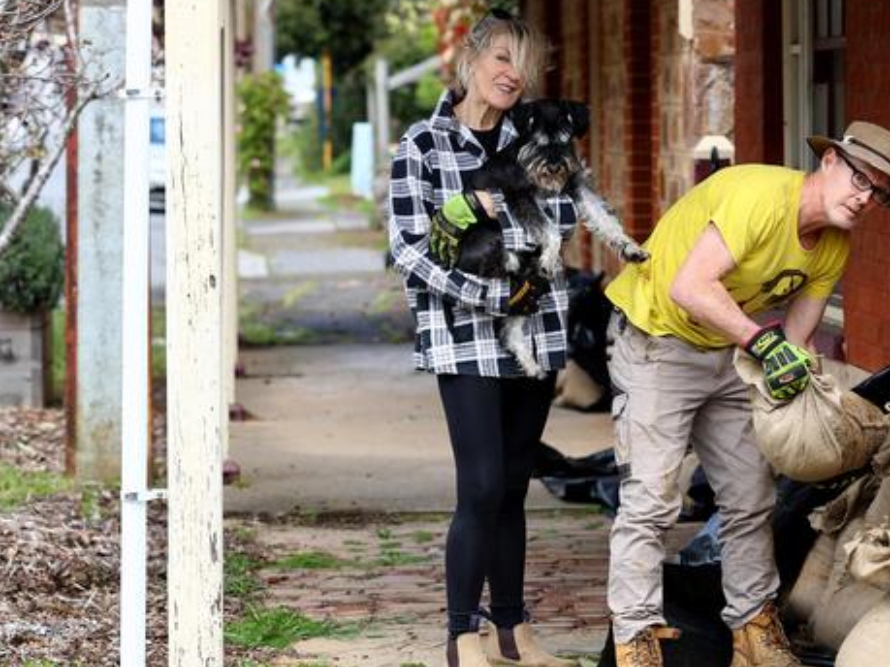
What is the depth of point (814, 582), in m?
14.52
